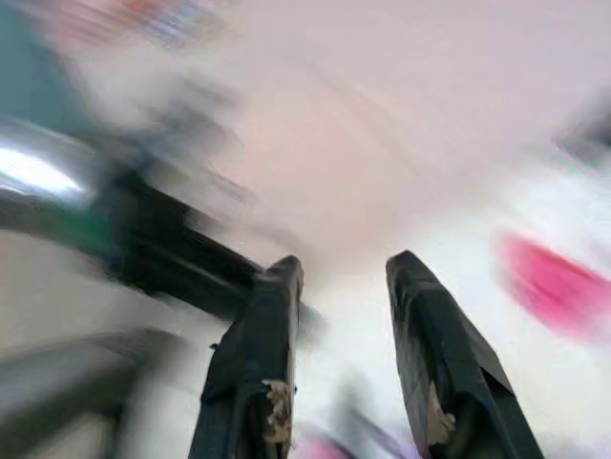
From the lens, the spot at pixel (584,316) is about 10.2 inches away.
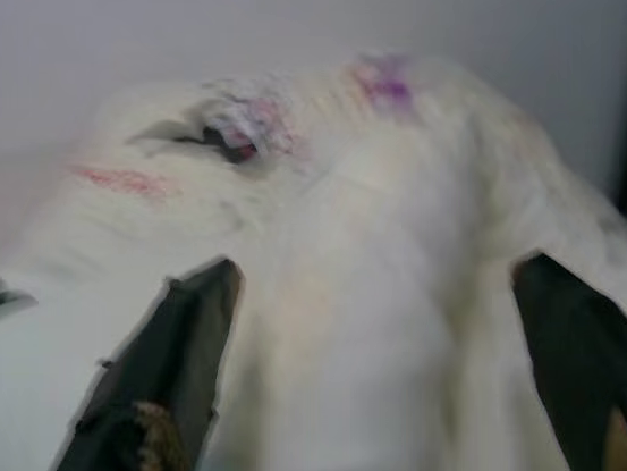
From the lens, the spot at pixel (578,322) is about 3.1 inches away.
